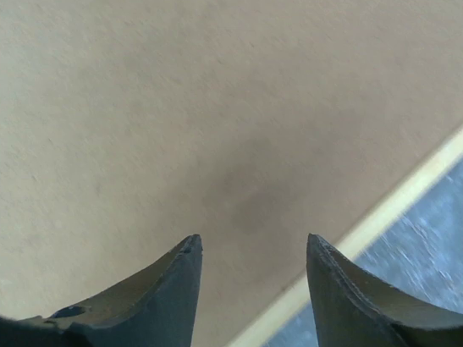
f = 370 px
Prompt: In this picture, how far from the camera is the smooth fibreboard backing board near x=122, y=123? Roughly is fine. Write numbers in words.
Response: Sixteen centimetres

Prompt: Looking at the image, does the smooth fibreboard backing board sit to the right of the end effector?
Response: No

